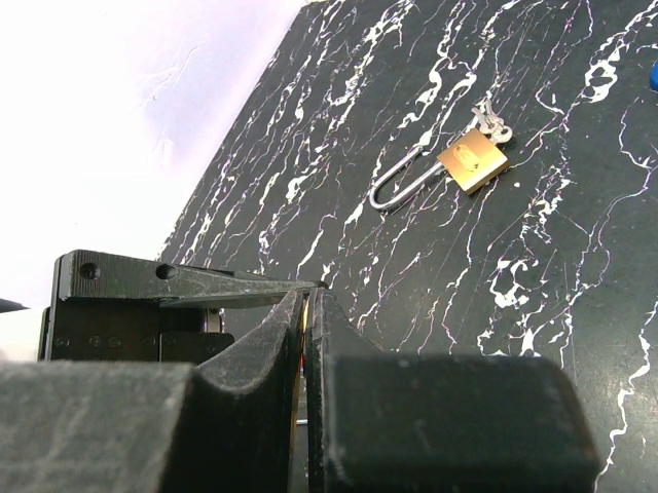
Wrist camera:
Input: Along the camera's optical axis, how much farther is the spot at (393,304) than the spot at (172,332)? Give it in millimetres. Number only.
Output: 153
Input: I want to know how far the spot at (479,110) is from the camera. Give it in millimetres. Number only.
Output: 403
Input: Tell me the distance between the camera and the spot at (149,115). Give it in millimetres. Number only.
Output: 665
